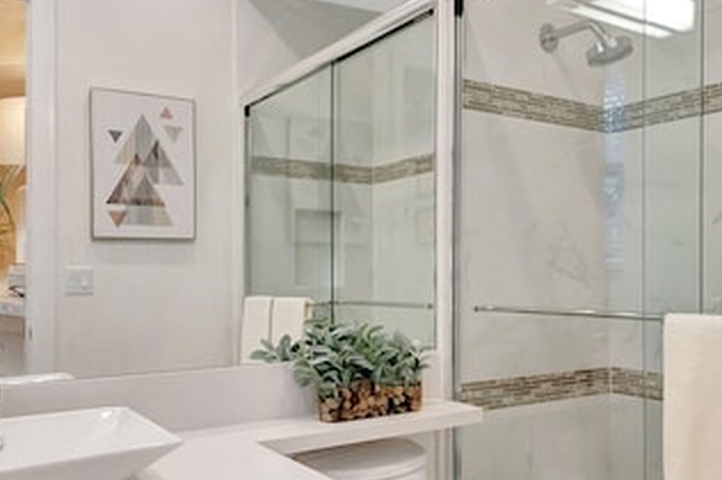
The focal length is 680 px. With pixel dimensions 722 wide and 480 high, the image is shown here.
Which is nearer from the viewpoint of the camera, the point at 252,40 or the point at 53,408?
the point at 53,408

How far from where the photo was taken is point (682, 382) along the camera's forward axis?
1583 millimetres

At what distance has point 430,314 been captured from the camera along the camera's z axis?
2.12m

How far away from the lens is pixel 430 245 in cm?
214

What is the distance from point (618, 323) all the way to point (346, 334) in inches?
38.1

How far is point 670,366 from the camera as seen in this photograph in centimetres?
161

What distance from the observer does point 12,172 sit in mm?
1427

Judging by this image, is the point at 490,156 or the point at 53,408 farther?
the point at 490,156

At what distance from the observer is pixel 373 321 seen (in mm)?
2075

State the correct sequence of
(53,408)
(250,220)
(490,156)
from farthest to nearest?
(490,156) > (250,220) > (53,408)

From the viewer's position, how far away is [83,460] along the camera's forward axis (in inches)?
38.7

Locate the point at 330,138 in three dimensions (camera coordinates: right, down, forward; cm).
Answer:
(-10, -30, 207)

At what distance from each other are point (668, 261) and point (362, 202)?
95 cm

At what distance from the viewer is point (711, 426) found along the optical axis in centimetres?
152

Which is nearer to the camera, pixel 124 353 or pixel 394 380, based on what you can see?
pixel 124 353

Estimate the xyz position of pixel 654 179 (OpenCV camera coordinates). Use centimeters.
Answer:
(92, -18, 230)

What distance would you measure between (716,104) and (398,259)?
3.55ft

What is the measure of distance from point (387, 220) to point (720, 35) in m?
1.16

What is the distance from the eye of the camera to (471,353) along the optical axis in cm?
211

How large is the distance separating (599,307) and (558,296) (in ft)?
0.47

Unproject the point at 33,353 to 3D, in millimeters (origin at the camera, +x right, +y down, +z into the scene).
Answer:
(-724, 249, 1420)

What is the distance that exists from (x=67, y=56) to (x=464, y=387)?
4.67 ft

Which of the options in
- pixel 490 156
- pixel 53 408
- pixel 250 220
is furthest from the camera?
pixel 490 156
